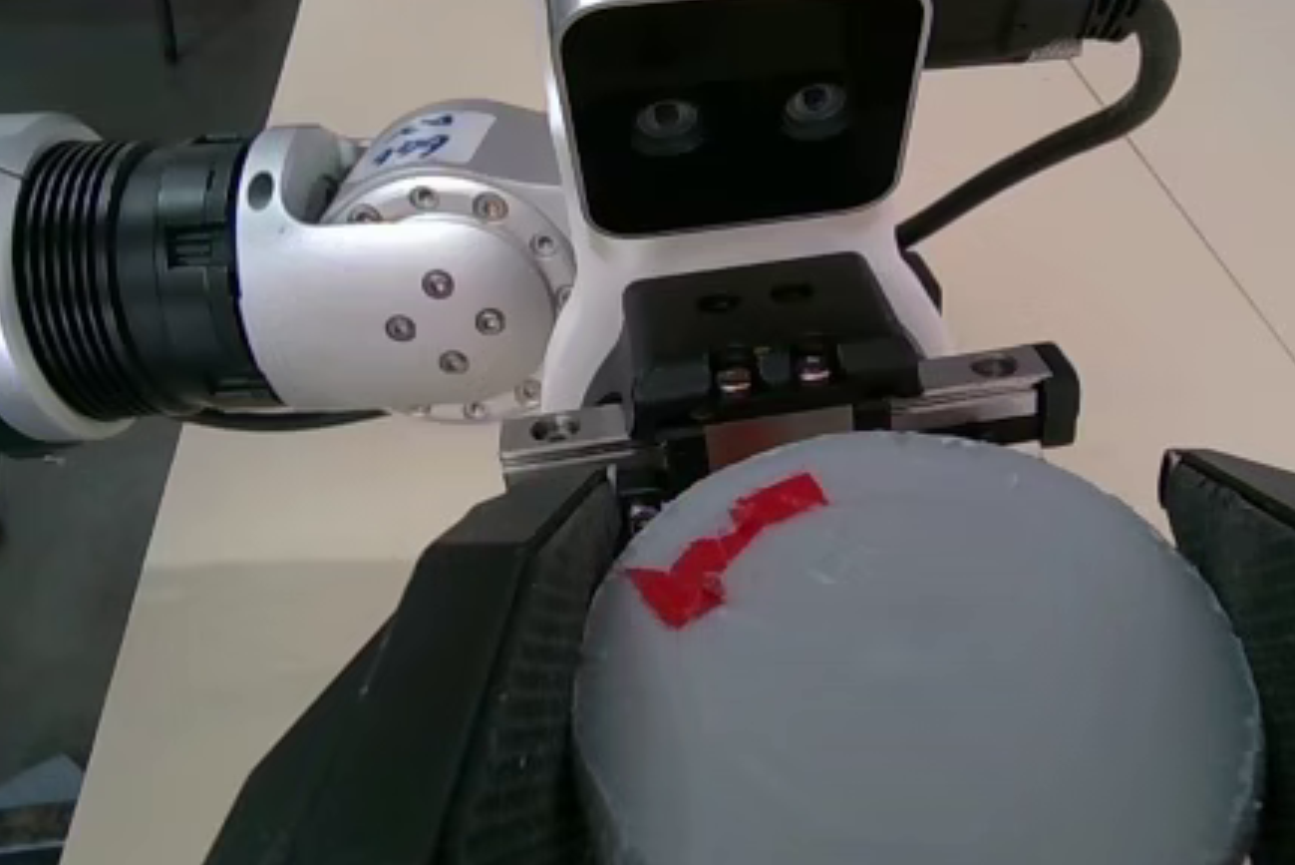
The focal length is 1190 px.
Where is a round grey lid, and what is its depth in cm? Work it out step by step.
Position in the image: (919, 719)
Edges: (578, 752), (1257, 752)
Apparent size = 1257 - 578 = 679 px
Physical size ≈ 4.4 cm
Depth = focal length * physical size / apparent size = 1190 * 4.4 / 679 = 7.7 cm
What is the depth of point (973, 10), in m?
0.146
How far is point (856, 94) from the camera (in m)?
0.140
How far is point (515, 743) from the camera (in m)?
0.072
